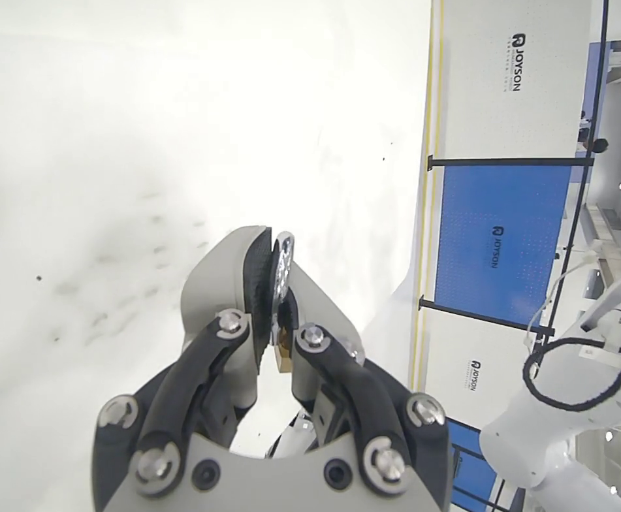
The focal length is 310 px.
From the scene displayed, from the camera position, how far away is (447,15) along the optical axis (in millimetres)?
2480

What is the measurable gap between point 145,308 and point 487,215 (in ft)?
10.25

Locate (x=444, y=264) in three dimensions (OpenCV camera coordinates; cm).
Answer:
(130.2, 8.1, 316.4)

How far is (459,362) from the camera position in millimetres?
3447

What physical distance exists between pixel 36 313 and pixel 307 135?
231mm

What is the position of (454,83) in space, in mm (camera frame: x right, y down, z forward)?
(1173, -1411, 2624)

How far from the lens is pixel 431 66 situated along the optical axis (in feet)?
8.76

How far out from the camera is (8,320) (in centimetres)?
11.5

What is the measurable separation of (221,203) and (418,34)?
43.4 cm

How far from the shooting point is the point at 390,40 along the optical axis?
0.38m

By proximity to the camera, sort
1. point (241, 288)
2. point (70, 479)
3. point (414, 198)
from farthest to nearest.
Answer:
point (414, 198), point (70, 479), point (241, 288)

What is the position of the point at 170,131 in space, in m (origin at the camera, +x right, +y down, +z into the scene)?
(-0.076, -0.068, 0.164)

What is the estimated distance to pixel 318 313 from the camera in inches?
4.10

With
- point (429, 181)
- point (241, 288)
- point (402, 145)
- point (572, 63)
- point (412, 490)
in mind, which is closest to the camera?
point (412, 490)

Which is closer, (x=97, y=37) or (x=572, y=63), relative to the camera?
(x=97, y=37)

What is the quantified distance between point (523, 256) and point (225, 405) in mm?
3259

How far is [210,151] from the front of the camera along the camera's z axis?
0.19m

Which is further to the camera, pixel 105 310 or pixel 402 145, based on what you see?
pixel 402 145

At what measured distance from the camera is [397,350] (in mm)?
3236

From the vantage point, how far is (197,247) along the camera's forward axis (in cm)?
19.3

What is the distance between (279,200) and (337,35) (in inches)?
6.48

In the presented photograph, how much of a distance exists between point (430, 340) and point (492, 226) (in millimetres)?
1407

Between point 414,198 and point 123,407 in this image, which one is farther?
point 414,198
